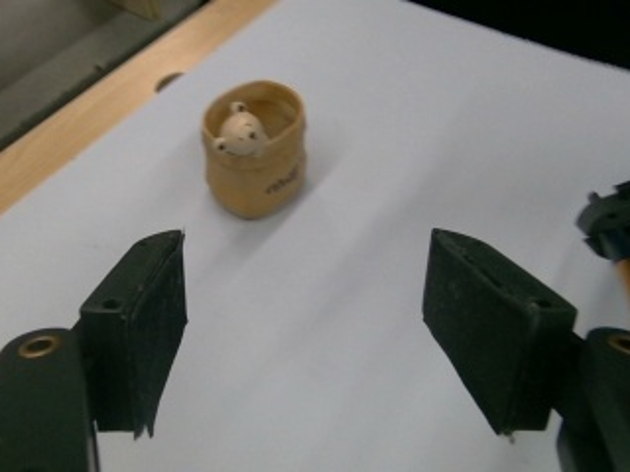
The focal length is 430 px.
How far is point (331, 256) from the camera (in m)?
0.332
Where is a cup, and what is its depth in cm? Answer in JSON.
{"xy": [254, 150], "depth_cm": 28.8}
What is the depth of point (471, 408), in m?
0.268
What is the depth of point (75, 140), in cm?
45.3
